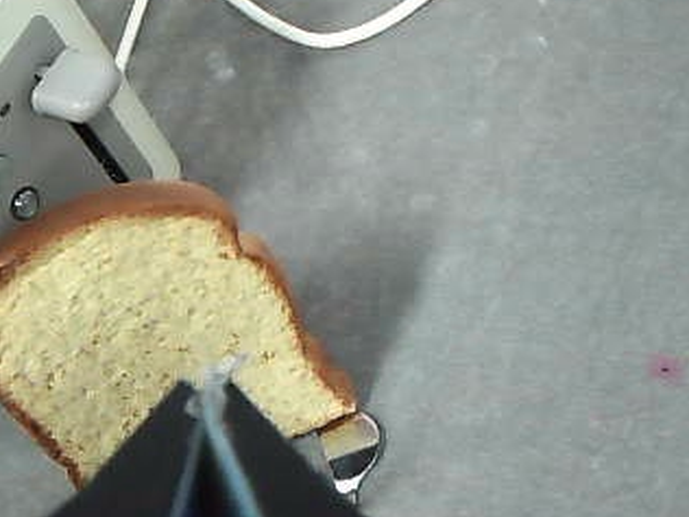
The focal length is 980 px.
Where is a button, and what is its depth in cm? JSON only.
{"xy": [27, 190], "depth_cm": 38.2}
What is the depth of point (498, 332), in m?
0.396
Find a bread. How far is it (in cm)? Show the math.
Location: (134, 286)
Opposite edges: (18, 420), (278, 264)
Span in the image = sqrt((278 - 18)^2 + (420 - 264)^2) = 303 px
True span ≈ 9.4 cm
Depth = focal length * true span / span in the image = 980 * 9.4 / 303 = 30.4 cm
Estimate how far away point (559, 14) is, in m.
0.479
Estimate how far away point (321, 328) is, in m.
0.426
